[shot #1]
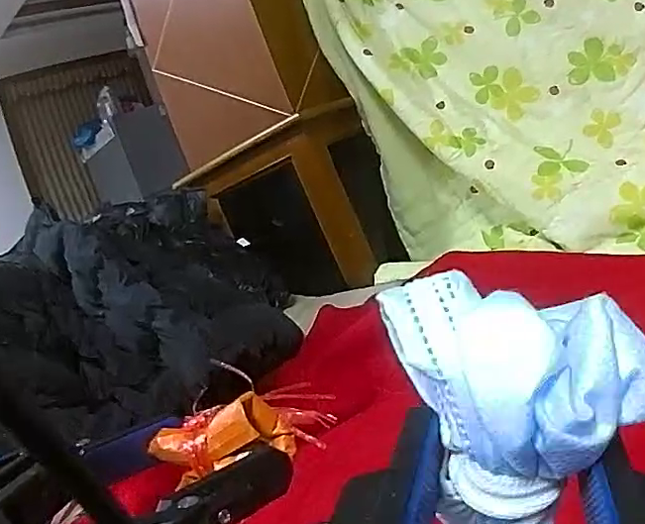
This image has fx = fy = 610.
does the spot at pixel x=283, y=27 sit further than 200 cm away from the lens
no
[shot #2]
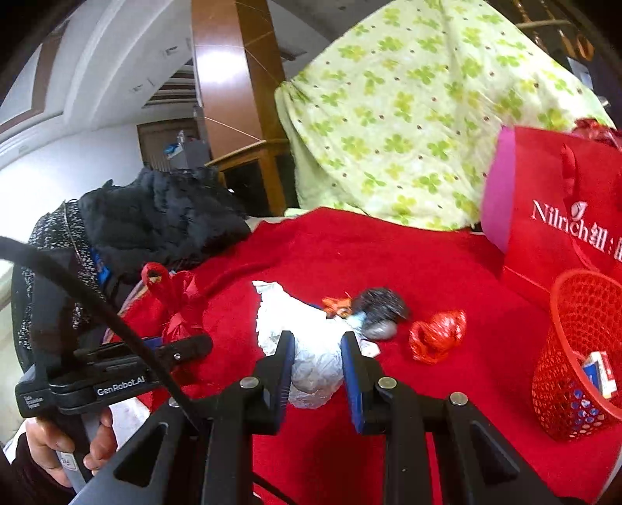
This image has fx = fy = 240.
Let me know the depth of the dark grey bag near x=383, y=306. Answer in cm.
Maybe 38 cm.
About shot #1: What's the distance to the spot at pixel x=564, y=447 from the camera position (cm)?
About 9 cm.
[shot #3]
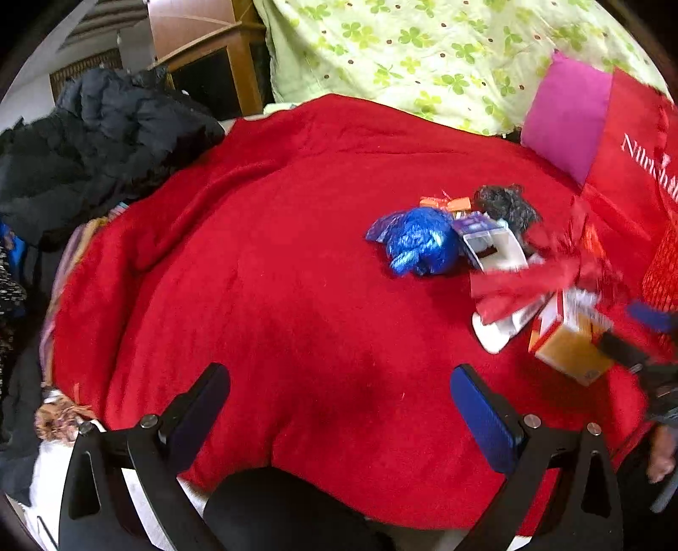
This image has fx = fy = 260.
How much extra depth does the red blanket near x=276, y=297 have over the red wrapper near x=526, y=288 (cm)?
by 11 cm
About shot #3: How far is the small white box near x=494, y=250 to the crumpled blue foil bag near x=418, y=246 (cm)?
Roughly 7 cm in a straight line.
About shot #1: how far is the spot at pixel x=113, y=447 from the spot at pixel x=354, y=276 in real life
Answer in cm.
Somewhere around 111 cm.
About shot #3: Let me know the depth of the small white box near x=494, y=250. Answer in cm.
The small white box near x=494, y=250 sits about 19 cm away.
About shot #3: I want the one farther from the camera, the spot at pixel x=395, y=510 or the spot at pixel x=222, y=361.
the spot at pixel x=222, y=361
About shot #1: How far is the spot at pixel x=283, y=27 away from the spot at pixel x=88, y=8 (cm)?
Looks like 389 cm.
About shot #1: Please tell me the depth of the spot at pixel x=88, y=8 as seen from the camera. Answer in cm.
Looks like 437 cm.
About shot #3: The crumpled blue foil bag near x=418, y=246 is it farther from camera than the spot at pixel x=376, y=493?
yes
